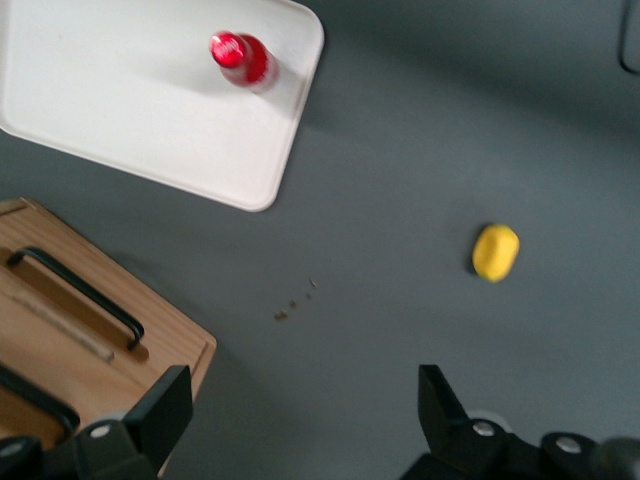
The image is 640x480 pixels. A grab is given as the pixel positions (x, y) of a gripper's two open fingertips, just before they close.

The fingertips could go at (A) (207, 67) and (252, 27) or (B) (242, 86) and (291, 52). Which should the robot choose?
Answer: A

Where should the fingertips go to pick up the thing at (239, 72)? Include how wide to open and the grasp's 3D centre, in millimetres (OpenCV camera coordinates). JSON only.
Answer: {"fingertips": [[222, 83], [257, 35]], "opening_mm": 53, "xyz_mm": [-77, -163, 347]}

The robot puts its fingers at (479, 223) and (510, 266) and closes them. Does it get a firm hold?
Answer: Yes

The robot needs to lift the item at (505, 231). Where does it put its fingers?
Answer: [[483, 280], [518, 230]]

